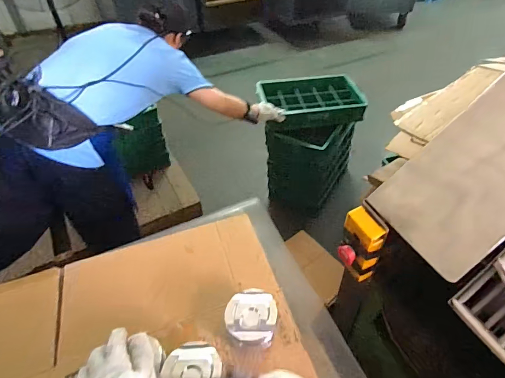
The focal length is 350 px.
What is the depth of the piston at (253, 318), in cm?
57.1
